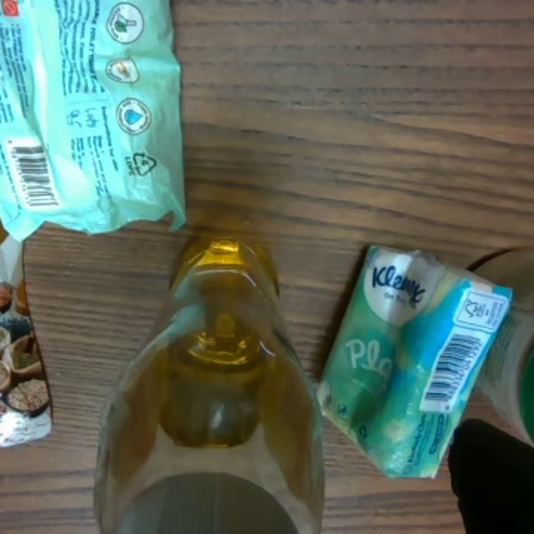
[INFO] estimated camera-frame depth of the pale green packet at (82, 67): 17 centimetres
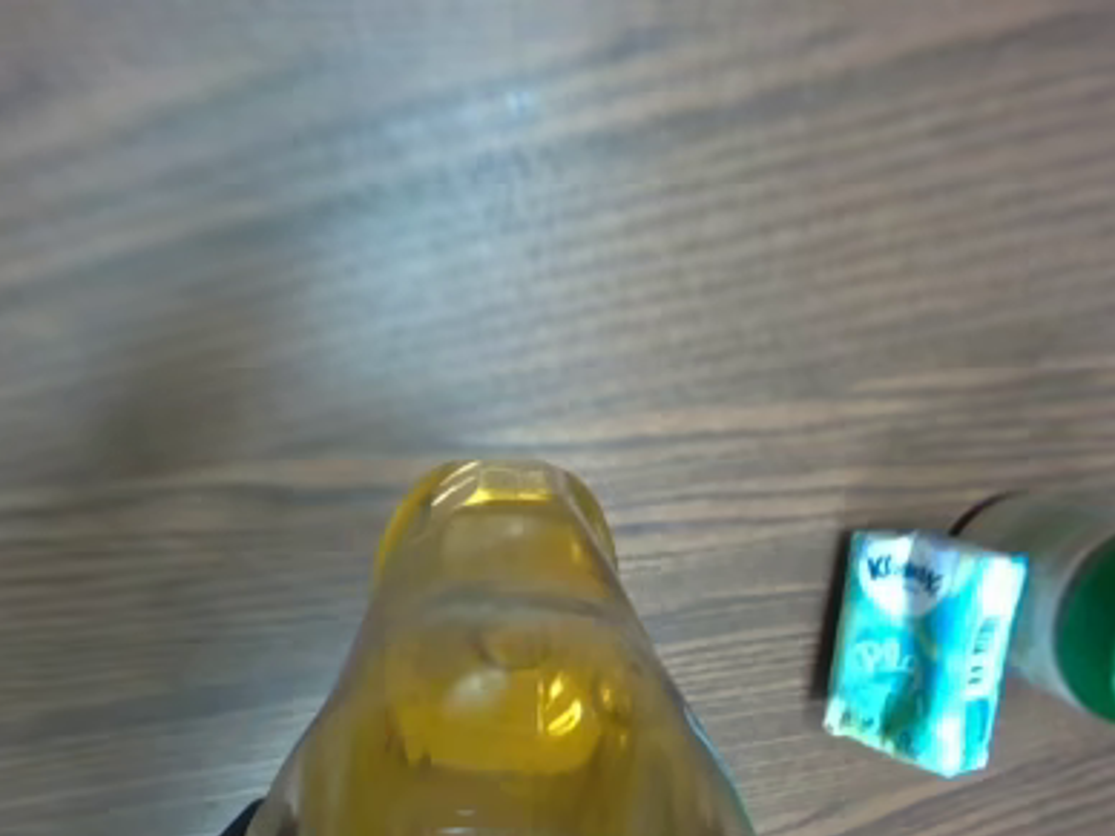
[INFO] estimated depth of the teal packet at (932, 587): 31 centimetres
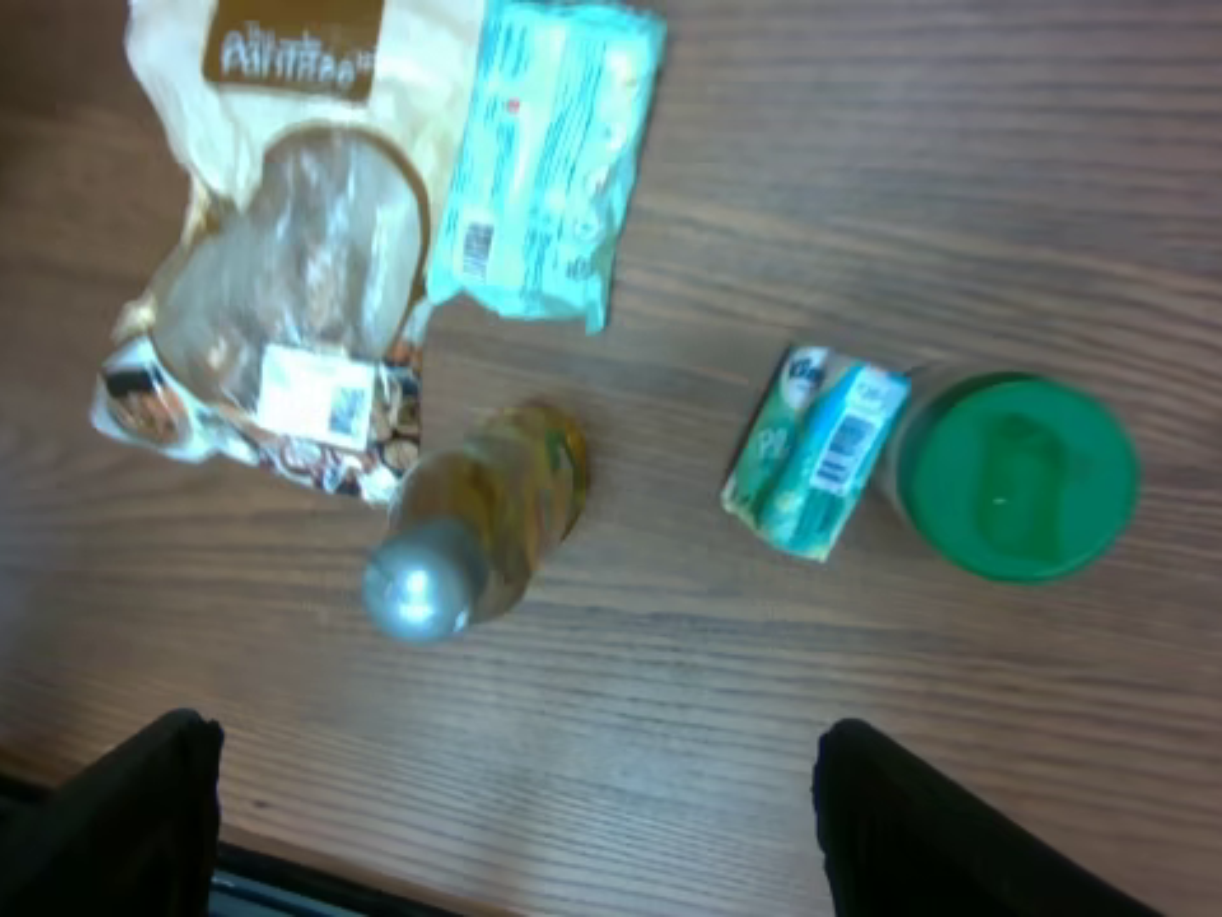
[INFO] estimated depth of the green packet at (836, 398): 29 centimetres
